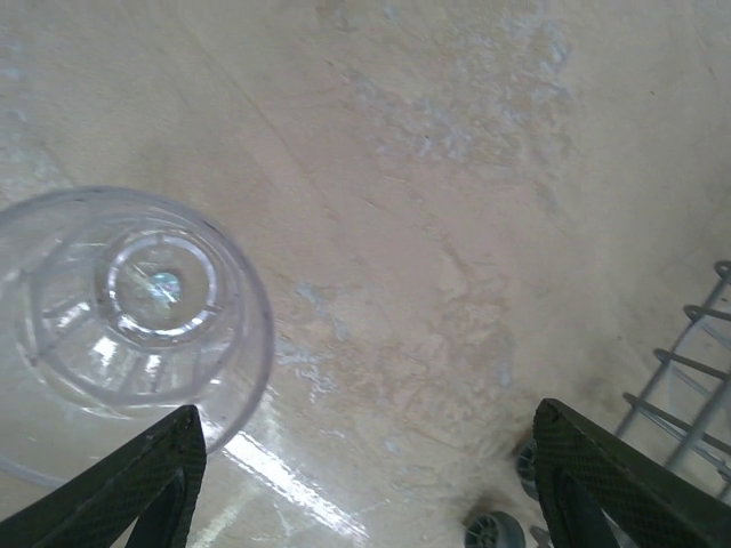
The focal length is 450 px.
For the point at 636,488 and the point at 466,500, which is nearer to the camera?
the point at 636,488

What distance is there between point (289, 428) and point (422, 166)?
150mm

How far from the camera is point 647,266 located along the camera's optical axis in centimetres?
27.4

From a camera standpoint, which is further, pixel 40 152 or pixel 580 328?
pixel 580 328

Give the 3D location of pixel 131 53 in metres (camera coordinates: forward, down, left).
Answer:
(0.184, -0.091, 0.096)

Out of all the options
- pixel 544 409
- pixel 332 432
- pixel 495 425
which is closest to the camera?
pixel 544 409

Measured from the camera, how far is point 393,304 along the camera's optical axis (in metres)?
0.23

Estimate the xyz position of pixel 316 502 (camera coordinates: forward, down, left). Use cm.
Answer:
(23.9, 12.5, 2.4)

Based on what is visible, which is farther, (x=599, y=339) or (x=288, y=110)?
(x=599, y=339)

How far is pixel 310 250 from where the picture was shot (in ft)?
0.71

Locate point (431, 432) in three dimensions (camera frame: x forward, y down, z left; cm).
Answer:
(25.0, 9.1, -4.0)

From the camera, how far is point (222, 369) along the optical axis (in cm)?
21.4

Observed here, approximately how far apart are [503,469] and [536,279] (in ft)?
0.39

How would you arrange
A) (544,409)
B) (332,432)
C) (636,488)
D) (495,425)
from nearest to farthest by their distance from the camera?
(636,488), (544,409), (332,432), (495,425)

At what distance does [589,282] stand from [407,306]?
117mm

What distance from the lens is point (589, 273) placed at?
263 mm

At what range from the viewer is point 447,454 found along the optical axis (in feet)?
0.84

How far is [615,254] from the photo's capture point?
266 mm

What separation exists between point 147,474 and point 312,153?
0.17 meters

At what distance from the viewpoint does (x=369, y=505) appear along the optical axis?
0.811 feet

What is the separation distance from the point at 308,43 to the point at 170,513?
19.2 centimetres

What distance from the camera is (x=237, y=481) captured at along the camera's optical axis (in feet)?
0.74
